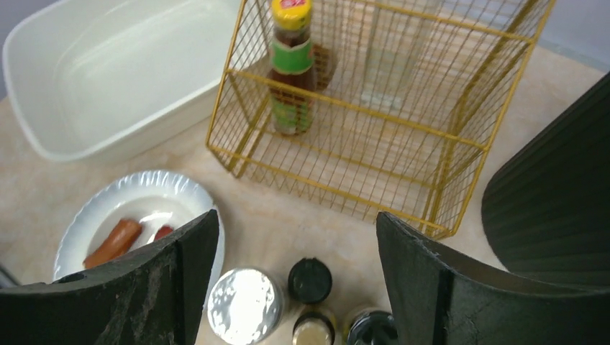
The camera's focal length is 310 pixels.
Plotting raw top-origin pixel (x, y) centers on a standard y-up chart, which point sits nearer the chart's top, the yellow round bottle cap at x=288, y=18 or the shiny silver lid? -> the shiny silver lid
Which edge of the shiny silver lid, left or right as the camera sees it, should a person grab to hold it at the end nearest the gripper? -> right
